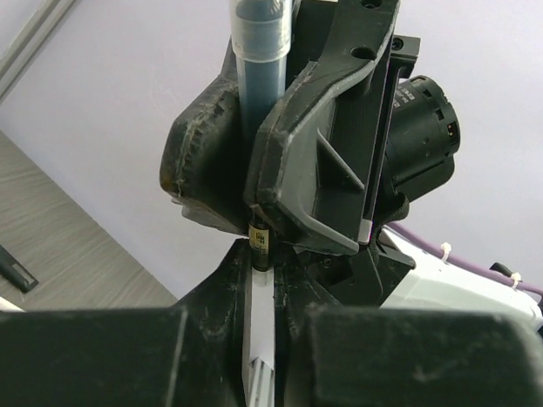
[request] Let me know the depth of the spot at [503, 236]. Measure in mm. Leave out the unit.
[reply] 697
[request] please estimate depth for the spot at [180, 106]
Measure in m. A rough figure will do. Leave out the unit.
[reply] 0.68
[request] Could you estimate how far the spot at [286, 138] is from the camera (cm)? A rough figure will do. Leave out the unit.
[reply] 7
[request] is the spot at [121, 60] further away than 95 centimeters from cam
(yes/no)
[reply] No.
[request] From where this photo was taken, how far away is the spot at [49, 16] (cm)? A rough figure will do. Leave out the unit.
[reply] 63
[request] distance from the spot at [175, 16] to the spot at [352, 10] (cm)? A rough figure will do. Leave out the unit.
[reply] 60
